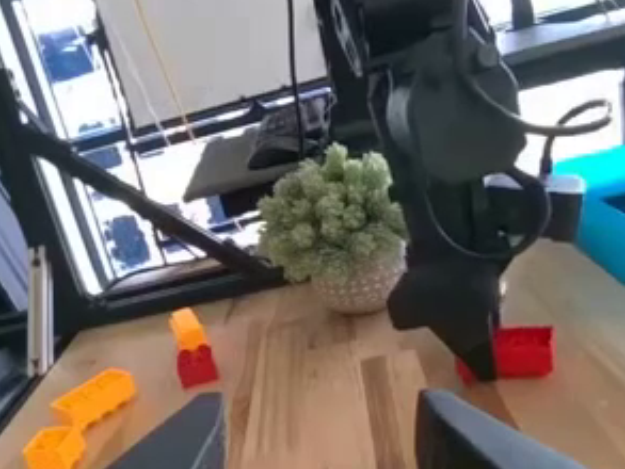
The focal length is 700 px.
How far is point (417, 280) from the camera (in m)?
0.450
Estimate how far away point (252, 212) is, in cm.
108.4
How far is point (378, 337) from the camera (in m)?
0.581
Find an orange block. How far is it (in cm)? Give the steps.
Position in the image: (90, 401)
Edge pixels: (60, 420), (130, 378)
Apparent size = sqrt((130 - 60)^2 + (420 - 378)^2) = 82 px
True size ≈ 6.6 cm
Distance = focal length * true size / apparent size = 700 * 6.6 / 82 = 56.3 cm
